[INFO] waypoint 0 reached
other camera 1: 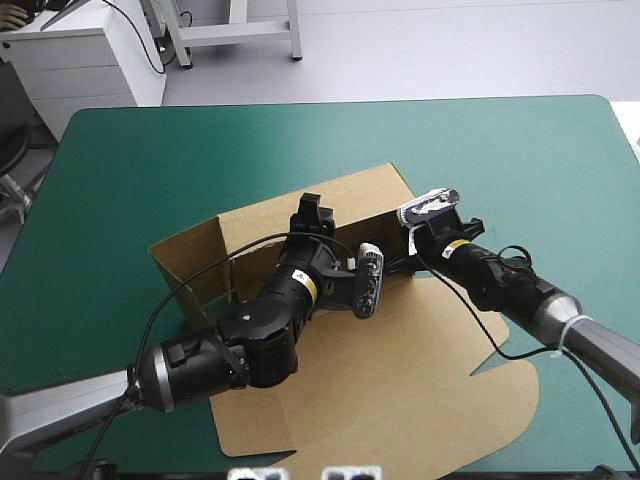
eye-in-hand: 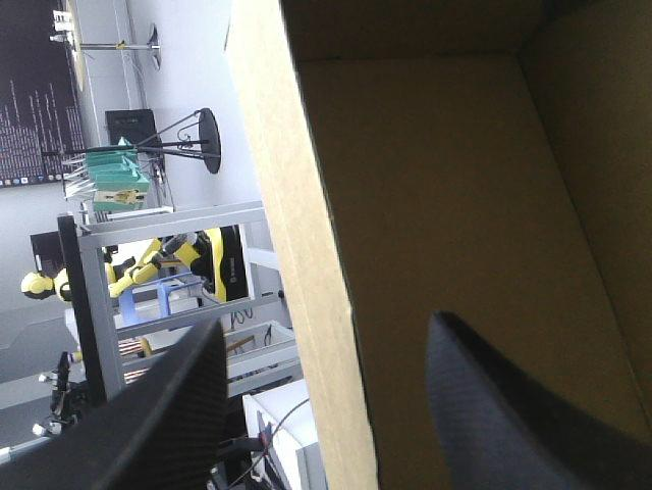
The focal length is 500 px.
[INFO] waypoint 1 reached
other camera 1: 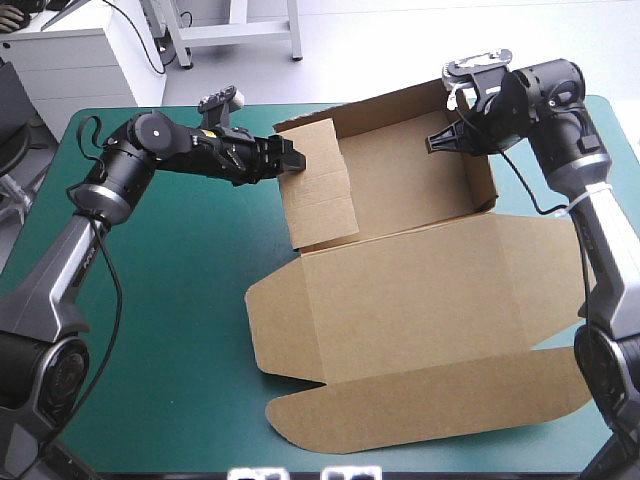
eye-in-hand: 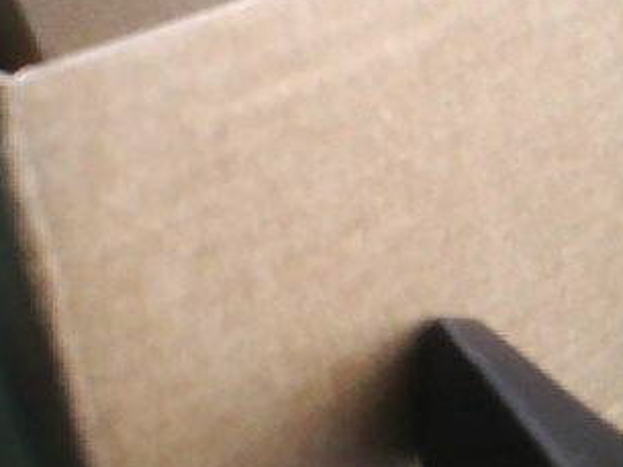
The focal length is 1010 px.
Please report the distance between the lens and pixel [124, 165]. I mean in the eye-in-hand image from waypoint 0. 3.5m.
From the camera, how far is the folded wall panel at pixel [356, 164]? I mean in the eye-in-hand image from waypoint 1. It's roughly 0.1m from the lens.
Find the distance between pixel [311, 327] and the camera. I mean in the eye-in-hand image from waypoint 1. Estimated at 0.1m.
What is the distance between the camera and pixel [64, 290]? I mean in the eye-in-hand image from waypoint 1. Approximately 0.1m.
